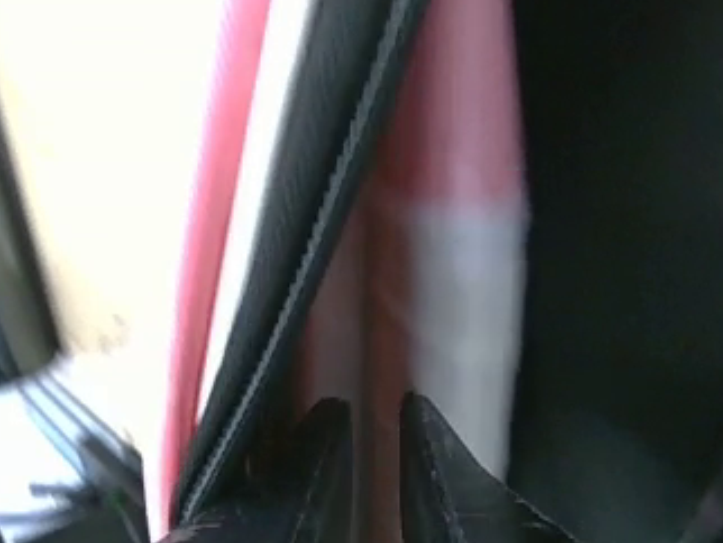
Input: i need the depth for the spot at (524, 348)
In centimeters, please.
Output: 17.1 centimeters.
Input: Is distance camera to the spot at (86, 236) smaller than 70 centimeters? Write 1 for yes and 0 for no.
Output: 1
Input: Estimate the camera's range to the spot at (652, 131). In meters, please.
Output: 0.135 meters.
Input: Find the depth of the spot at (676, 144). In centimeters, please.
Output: 13.2 centimeters.
